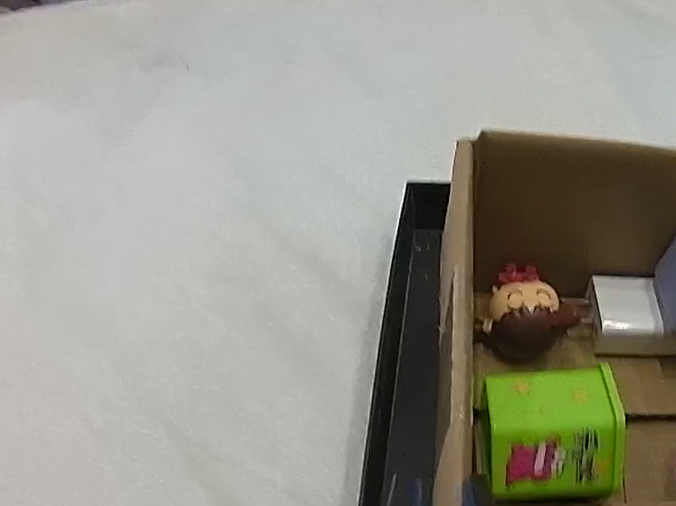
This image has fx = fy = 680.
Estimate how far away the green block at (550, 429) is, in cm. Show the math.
Physical size ≈ 5.1 cm
Opposite edges: (548, 369), (554, 500)
Apparent size = √((554 - 548)² + (500 - 369)²) = 131 px
Depth = focal length × physical size / apparent size = 680 × 5.1 / 131 = 26.5 cm
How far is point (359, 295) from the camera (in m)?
0.345
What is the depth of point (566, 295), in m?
0.324
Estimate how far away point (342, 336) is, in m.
0.329
